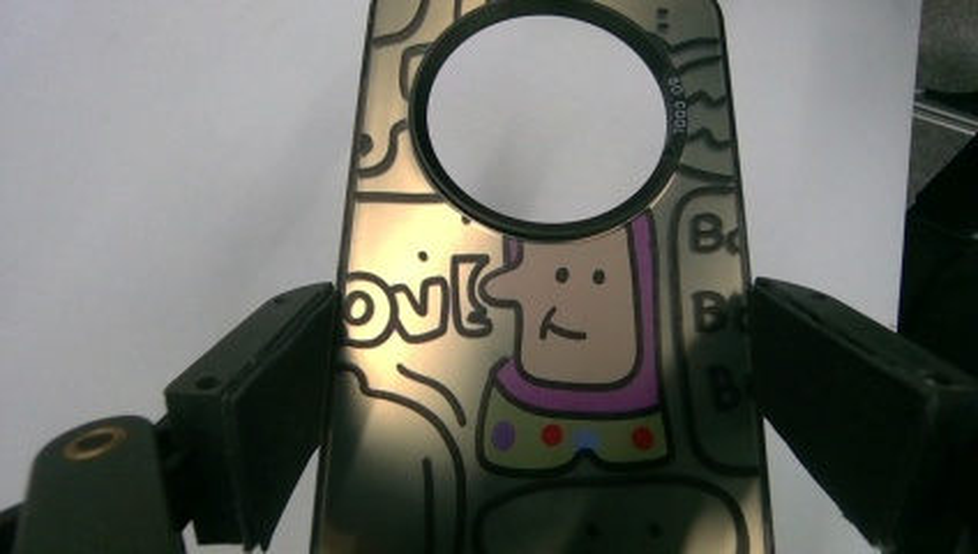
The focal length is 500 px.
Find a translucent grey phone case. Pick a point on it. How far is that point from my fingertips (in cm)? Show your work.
Where the fingertips would meet: at (532, 310), depth ≈ 11.4 cm
Translucent grey phone case: at (545, 421), depth ≈ 8.1 cm
Forward = object depth − fingertip depth = 8.1 − 11.4 = -3.3 cm
Right of the fingertips ≈ 0.0 cm
Down from the fingertips ≈ 1.6 cm
Distance = √(forward² + right² + down²) = √((-3.3)² + 0.0² + 1.6²) = 3.7 cm
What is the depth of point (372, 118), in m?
0.096
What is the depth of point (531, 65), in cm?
22.6
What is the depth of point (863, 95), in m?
0.227
